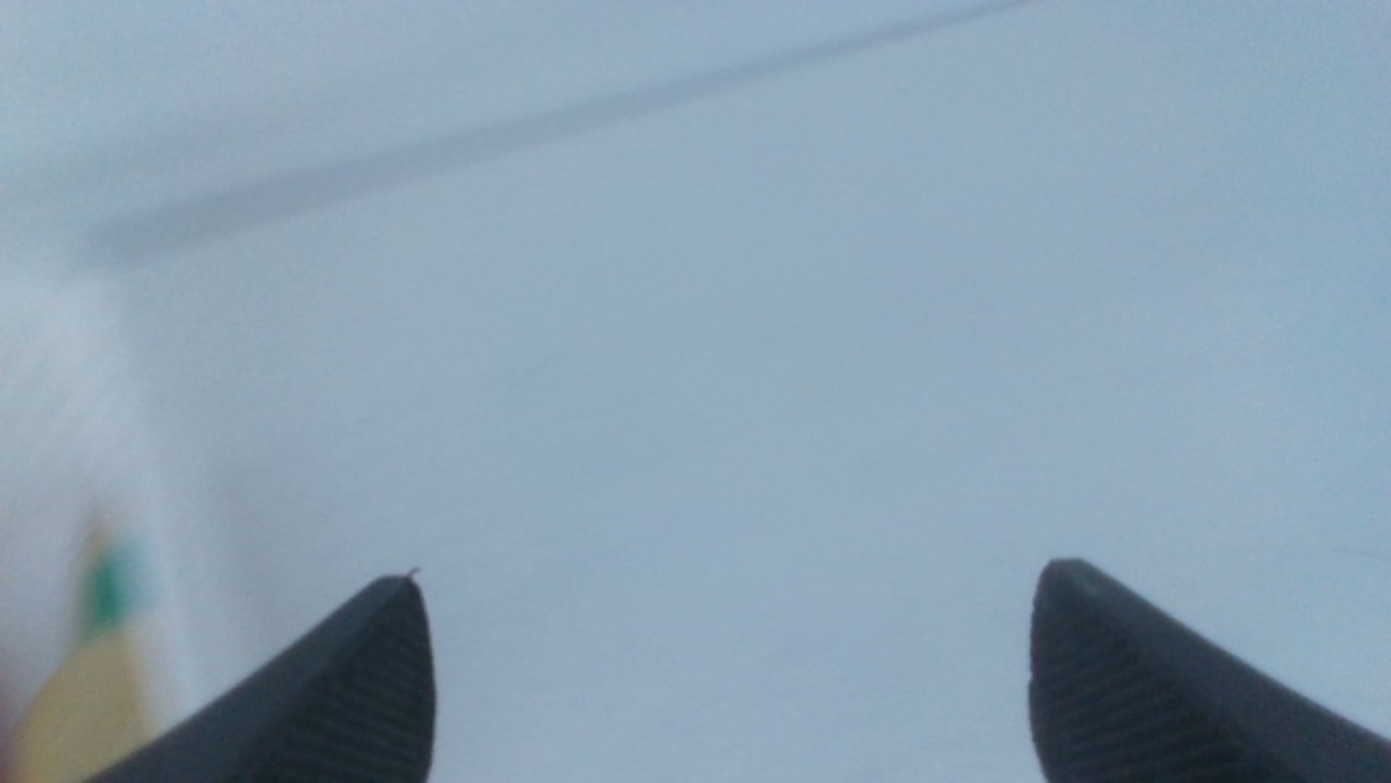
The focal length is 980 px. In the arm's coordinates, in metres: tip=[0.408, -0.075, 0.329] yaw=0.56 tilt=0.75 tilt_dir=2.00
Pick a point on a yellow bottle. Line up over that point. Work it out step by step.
Yellow bottle: pixel (98, 686)
Spot straight below the gripper: (636, 728)
Error right in the image ≈ -0.212 m
Error up in the image ≈ 0.025 m
Image right, in the arm's axes = (cos(yaw), sin(yaw)) = (cos(0.56), sin(0.56)) = (0.847, 0.531)
Image up, in the arm's axes = (-sin(yaw), cos(yaw)) = (-0.531, 0.847)
Move = error right × image right + error up × image up = -0.212 × (0.847, 0.531) + 0.025 × (-0.531, 0.847) = (-0.193, -0.091) m
Target = tip + move = (0.408, -0.075) + (-0.193, -0.091) = (0.215, -0.166) m
Length of the move = √((-0.193)² + (-0.091)²) = 0.213 m
Lined up before the move (within 0.02 m)? 0.213 ≥ 0.02, so no
